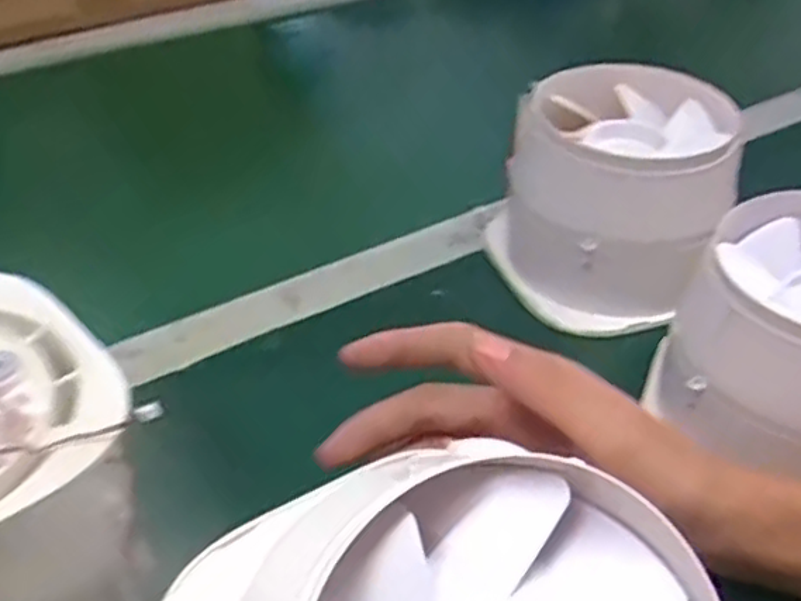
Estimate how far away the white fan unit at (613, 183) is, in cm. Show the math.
Endpoints: (610, 63), (610, 336)
Real span ≈ 16.0 cm
Apparent span = 336 − 63 = 273 px
Focal length ≈ 840 px
Depth = focal length × real span ÷ apparent span = 840 × 16.0 ÷ 273 = 49.2 cm
